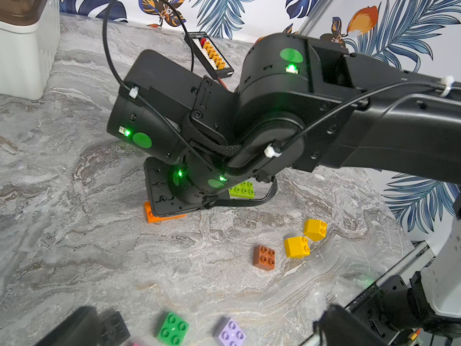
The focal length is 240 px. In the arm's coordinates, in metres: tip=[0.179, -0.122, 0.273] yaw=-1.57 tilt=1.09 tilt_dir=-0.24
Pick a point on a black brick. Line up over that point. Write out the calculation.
Black brick: at (113, 332)
Going straight down, the gripper lands at: (126, 338)
Offset right in the image ≈ -0.016 m
Offset up in the image ≈ 0.005 m
Image right, in the arm's axes = (cos(yaw), sin(yaw)) = (cos(-1.57), sin(-1.57)) = (0.001, -1.000)
Image up, in the arm's axes = (-sin(yaw), cos(yaw)) = (1.000, 0.001)
Move = offset right × image right + offset up × image up = -0.016 × (0.001, -1.000) + 0.005 × (1.000, 0.001) = (0.005, 0.016) m
Goal = tip + move = (0.179, -0.122) + (0.005, 0.016) = (0.184, -0.106) m
Distance to move = √(0.005² + 0.016²) = 0.017 m
Already lined up (within 0.02 m)? 0.017 < 0.02, so yes
